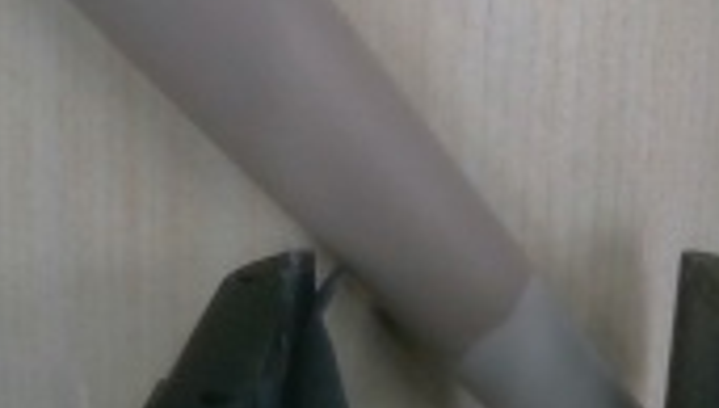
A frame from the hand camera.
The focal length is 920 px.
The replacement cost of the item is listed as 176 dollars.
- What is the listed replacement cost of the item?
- 176 dollars
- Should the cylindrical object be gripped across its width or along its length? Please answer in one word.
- Across
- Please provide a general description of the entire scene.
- A smooth, greyish-brown cylindrical object with a lighter grey section at one end extends diagonally across the view. Behind it is a pale surface with a faint wood-like grain, and dark gripper fingers are visible along the lower part of the image. The picture is somewhat blurred.
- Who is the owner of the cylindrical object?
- The photo cannot show that.
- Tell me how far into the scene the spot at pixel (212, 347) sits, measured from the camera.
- around 79 mm
